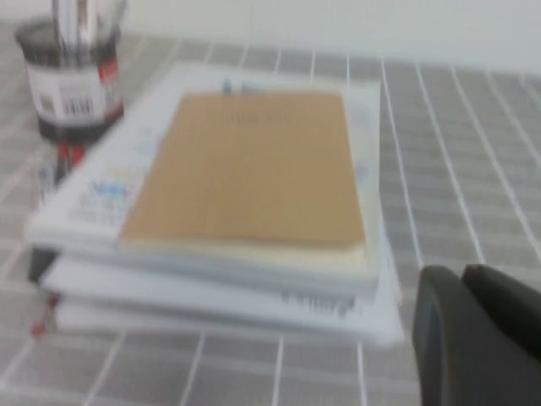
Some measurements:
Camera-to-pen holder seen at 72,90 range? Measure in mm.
454 millimeters
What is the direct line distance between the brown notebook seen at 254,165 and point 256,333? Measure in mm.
111 millimeters
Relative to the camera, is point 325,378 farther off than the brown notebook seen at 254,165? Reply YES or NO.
NO
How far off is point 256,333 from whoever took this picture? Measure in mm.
316 millimeters
